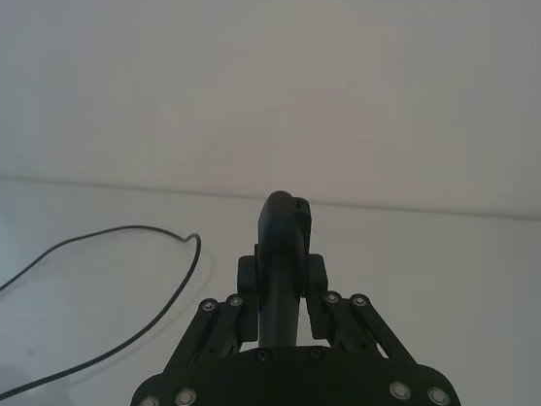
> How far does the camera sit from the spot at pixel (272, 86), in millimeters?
488 millimeters
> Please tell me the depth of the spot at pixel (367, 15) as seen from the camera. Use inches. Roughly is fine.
16 inches
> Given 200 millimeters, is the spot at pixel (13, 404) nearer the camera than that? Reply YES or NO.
NO
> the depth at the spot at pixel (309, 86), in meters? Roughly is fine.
0.47 meters
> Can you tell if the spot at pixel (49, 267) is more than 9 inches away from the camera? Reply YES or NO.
YES
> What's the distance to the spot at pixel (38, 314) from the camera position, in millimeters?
444 millimeters
